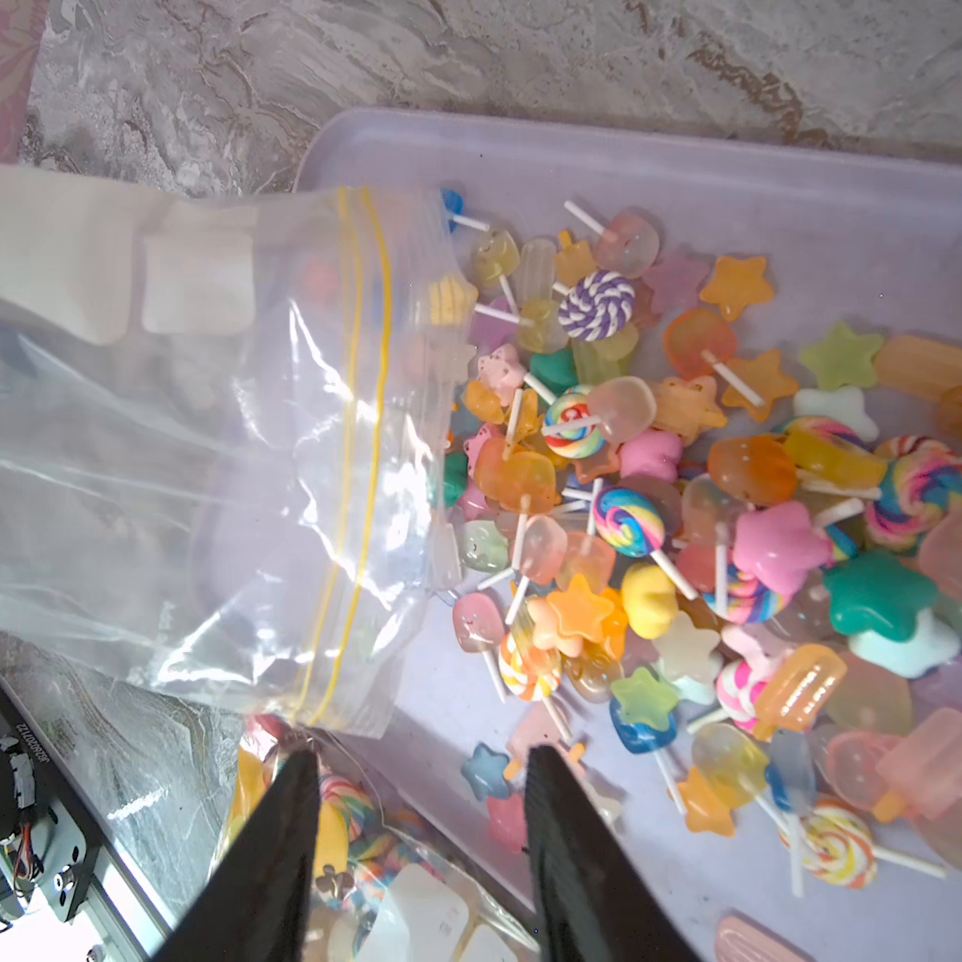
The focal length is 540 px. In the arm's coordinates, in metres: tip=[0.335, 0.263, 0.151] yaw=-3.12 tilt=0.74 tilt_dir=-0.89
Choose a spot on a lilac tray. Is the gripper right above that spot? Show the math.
Lilac tray: pixel (887, 242)
Where the gripper would land: (573, 652)
Offset right in the image ≈ 0.098 m
Offset up in the image ≈ 0.126 m
Image right, in the arm's axes = (cos(yaw), sin(yaw)) = (cos(-3.12), sin(-3.12)) = (-1.000, -0.022)
Image up, in the arm's axes = (-sin(yaw), cos(yaw)) = (0.022, -1.000)
Move = offset right × image right + offset up × image up = 0.098 × (-1.000, -0.022) + 0.126 × (0.022, -1.000) = (-0.095, -0.128) m
Target = tip + move = (0.335, 0.263) + (-0.095, -0.128) = (0.240, 0.135) m
Length of the move = √((-0.095)² + (-0.128)²) = 0.159 m
Lined up (within 0.02 m)? 0.159 ≥ 0.02, so no
